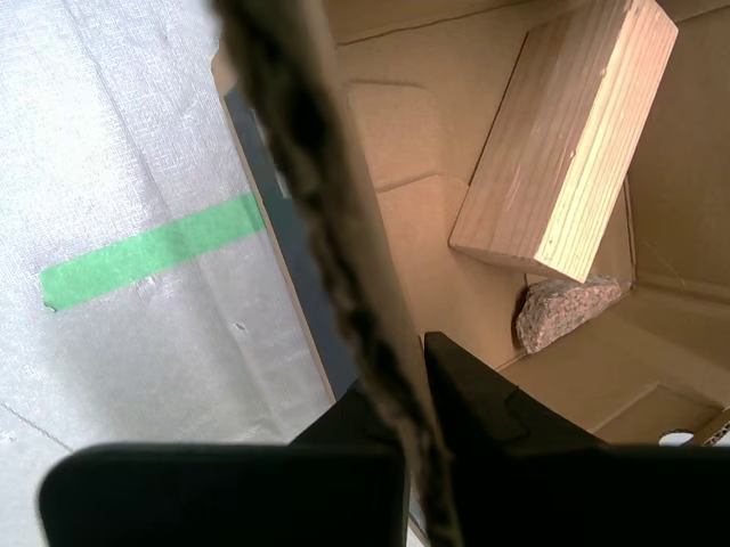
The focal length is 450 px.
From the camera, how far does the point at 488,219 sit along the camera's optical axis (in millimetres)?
219

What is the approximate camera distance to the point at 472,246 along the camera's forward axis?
0.223 meters

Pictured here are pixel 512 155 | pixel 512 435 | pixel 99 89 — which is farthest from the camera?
pixel 512 155

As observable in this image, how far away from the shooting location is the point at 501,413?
0.064 m

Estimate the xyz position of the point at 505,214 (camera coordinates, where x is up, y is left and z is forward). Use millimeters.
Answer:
(30, -62, 210)

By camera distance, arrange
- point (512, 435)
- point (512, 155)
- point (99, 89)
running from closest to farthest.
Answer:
point (512, 435) < point (99, 89) < point (512, 155)

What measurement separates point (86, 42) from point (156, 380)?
5.36 inches

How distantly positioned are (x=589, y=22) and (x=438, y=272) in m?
0.140

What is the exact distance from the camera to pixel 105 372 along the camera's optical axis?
0.182 meters

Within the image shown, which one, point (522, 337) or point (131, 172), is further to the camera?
point (522, 337)

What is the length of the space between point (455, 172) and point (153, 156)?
0.481 ft

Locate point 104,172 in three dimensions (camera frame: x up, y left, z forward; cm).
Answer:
(4.2, 10.7, 17.1)

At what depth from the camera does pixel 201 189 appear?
18.7 cm

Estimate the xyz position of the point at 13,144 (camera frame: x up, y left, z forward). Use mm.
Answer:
(49, 132, 158)

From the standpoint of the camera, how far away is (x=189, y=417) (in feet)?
0.650

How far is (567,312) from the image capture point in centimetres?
26.2

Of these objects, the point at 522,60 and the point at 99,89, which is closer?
the point at 99,89

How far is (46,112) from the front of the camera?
0.529 feet

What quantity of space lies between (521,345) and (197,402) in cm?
18.9

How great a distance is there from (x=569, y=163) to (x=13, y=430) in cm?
25.0

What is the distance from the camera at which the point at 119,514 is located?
0.033 metres

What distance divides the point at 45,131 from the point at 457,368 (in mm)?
175
